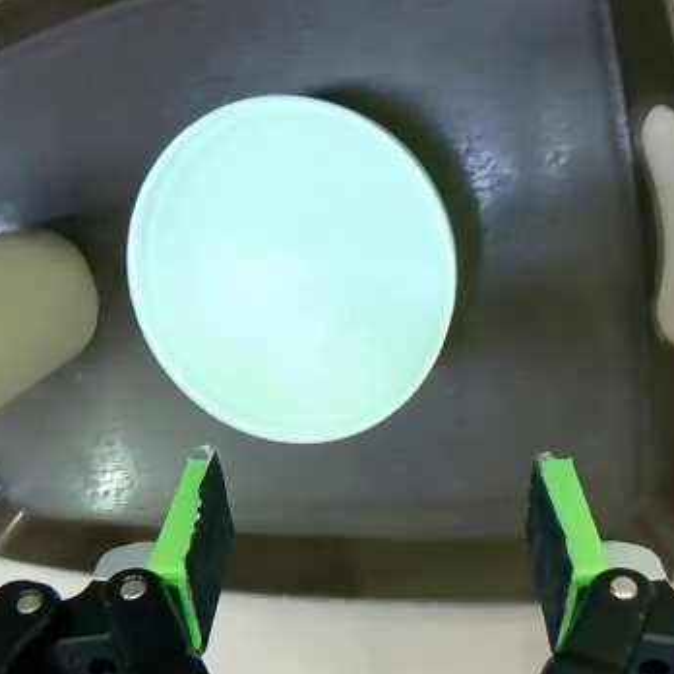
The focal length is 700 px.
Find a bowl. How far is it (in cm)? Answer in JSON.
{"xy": [291, 289], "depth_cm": 27.0}
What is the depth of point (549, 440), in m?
0.273
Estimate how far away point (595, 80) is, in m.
0.235
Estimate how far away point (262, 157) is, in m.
0.237
